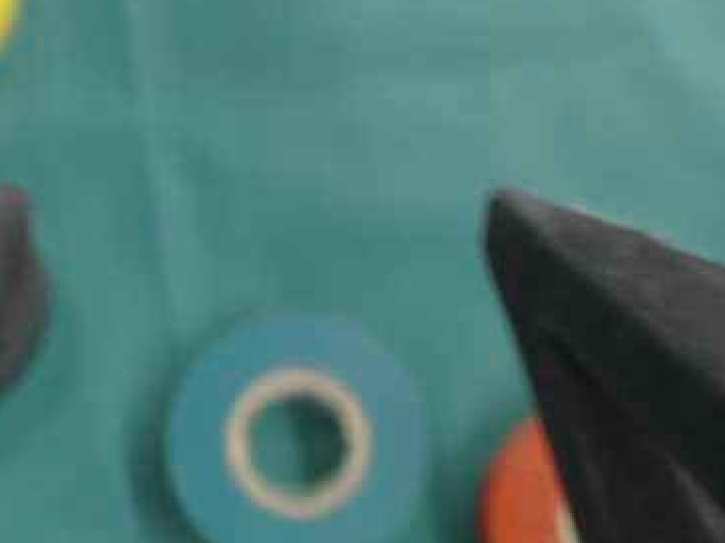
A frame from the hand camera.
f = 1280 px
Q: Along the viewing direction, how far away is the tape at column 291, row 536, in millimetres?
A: approximately 341mm
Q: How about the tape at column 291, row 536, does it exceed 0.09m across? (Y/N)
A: N
